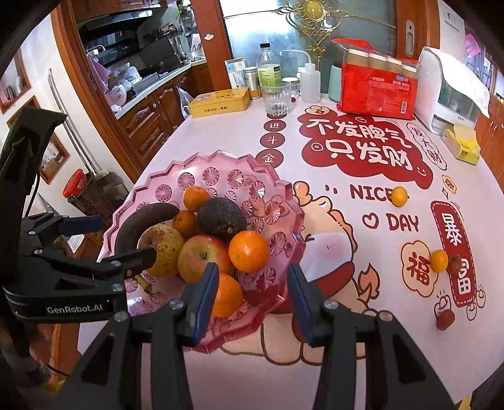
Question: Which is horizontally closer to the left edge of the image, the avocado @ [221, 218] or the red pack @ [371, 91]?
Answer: the avocado

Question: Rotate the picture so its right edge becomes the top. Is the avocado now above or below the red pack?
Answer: below

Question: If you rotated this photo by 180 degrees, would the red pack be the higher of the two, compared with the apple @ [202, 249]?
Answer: no

